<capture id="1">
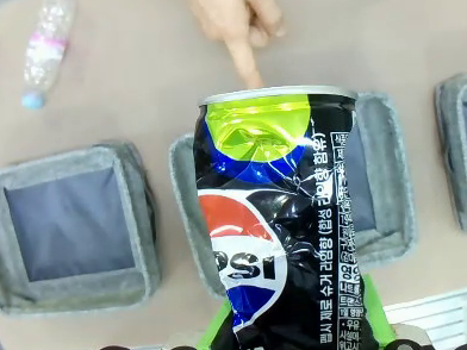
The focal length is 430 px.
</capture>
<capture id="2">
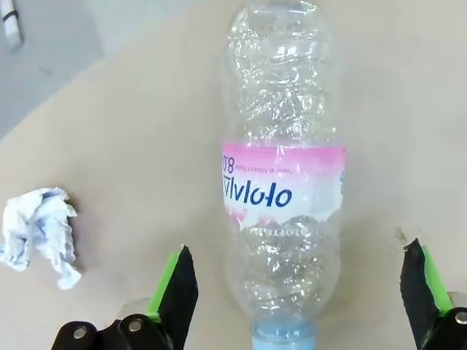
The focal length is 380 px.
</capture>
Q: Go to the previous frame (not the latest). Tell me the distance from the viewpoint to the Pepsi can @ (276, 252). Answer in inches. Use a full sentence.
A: The depth of the Pepsi can @ (276, 252) is 4.6 in.
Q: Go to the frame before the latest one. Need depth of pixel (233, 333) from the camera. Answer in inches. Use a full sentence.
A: Pixel (233, 333) lies at roughly 4.8 in from the camera.
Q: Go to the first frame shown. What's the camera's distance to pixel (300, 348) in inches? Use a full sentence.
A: The depth at pixel (300, 348) is 4.6 in.
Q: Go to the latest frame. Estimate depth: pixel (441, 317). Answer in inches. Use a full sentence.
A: The depth at pixel (441, 317) is 3.6 in.
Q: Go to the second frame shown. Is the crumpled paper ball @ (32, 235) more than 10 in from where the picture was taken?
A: no
